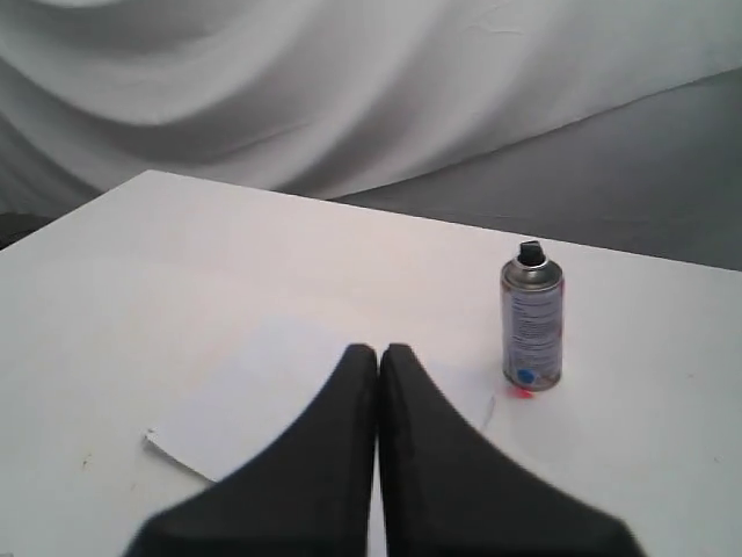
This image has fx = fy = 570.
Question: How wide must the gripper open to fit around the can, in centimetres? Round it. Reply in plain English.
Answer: For the can, the width is 6 cm.

